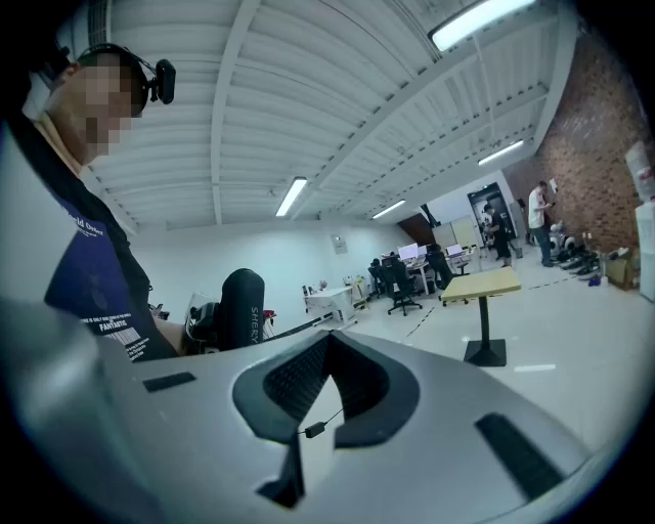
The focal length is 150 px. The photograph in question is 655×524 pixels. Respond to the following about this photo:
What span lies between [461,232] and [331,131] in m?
5.956

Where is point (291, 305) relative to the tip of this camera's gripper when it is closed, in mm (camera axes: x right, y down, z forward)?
(-832, 991, 3230)

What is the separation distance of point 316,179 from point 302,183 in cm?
70.7

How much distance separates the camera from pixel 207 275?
8.473 feet

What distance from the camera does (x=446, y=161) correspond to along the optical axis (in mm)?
2762

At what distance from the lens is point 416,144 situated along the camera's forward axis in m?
2.168

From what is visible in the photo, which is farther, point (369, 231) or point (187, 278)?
point (369, 231)

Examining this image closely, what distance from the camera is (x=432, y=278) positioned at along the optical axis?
348.0cm

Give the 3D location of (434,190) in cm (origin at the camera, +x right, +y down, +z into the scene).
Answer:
(323.3, -208.4, 396.7)

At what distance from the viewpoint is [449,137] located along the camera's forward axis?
185.9 cm

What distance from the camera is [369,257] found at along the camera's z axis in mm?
4869

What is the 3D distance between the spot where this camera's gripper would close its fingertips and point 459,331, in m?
2.294

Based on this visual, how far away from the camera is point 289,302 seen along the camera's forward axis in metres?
3.328

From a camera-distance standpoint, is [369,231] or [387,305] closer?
[387,305]

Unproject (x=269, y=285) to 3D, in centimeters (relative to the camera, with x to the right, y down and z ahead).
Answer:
(-126.9, 56.2, 318.9)

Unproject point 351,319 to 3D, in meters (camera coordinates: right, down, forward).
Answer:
(0.508, 1.349, 3.274)

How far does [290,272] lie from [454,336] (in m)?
3.210

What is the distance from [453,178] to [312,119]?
13.925 feet

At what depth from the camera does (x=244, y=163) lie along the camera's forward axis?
182.4 centimetres

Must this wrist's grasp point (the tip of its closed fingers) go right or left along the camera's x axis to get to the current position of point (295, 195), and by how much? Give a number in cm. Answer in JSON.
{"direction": "left", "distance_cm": 52.8}

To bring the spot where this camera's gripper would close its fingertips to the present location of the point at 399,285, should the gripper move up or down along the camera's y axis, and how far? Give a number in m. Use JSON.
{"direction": "down", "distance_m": 0.421}

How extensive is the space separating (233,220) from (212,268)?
114.1cm

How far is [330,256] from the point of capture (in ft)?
13.575

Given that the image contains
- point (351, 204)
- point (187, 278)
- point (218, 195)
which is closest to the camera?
point (218, 195)

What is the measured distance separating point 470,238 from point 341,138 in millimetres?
5857

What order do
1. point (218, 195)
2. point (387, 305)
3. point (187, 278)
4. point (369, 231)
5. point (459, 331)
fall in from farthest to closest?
point (369, 231) → point (387, 305) → point (187, 278) → point (218, 195) → point (459, 331)

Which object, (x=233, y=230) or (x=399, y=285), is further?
(x=233, y=230)
